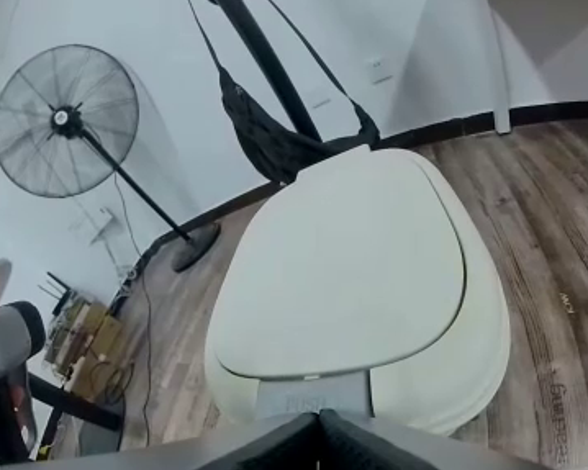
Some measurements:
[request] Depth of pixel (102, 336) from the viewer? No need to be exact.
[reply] 137 centimeters.
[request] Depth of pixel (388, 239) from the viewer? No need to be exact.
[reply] 16 centimeters.
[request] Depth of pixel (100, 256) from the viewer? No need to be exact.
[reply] 179 centimeters.
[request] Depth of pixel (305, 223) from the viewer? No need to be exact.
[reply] 22 centimeters.
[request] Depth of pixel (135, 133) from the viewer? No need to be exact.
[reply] 125 centimeters.
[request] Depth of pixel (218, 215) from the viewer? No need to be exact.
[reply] 176 centimeters.
